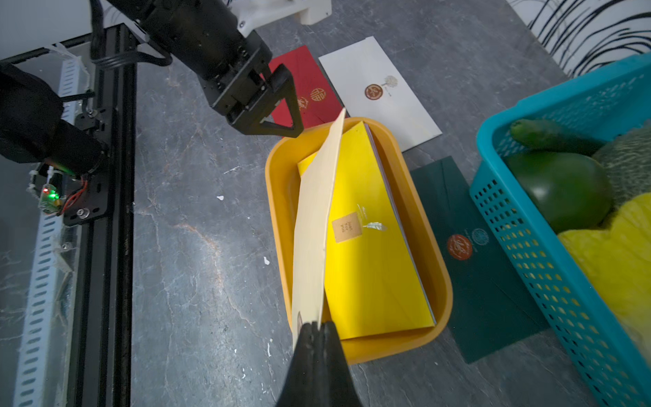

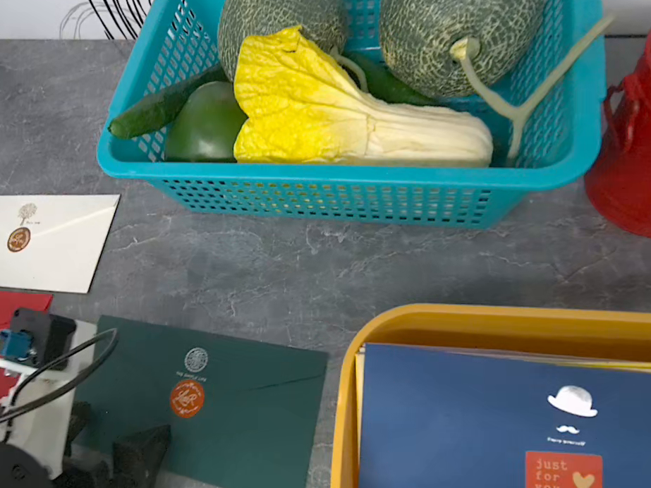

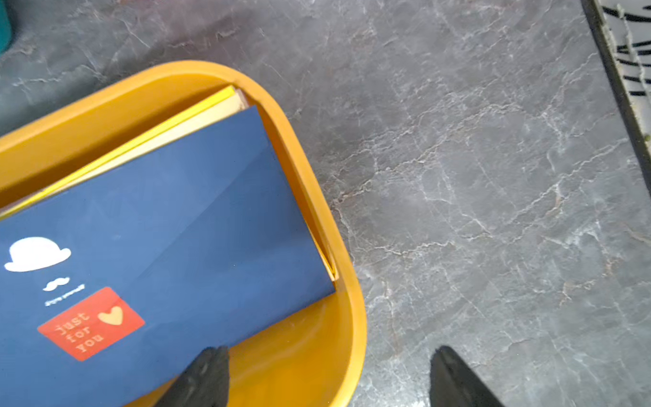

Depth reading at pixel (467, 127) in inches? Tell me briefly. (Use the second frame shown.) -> Pixel (467, 127) appears at a camera distance of 14.3 inches.
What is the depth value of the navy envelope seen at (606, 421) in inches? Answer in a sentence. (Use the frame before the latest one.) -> Judging by eye, the navy envelope seen at (606, 421) is 10.9 inches from the camera.
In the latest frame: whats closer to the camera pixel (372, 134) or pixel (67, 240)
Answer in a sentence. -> Of pixel (372, 134) and pixel (67, 240), the lower depth value goes to pixel (67, 240).
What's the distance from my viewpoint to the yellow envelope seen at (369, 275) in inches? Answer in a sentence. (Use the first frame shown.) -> The distance from the camera to the yellow envelope seen at (369, 275) is 10.2 inches.
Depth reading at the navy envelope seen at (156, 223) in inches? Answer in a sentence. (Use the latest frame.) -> The distance from the camera to the navy envelope seen at (156, 223) is 5.7 inches.
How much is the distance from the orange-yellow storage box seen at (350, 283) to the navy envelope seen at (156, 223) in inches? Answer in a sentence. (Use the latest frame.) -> The real-world distance between the orange-yellow storage box seen at (350, 283) and the navy envelope seen at (156, 223) is approximately 3.5 inches.
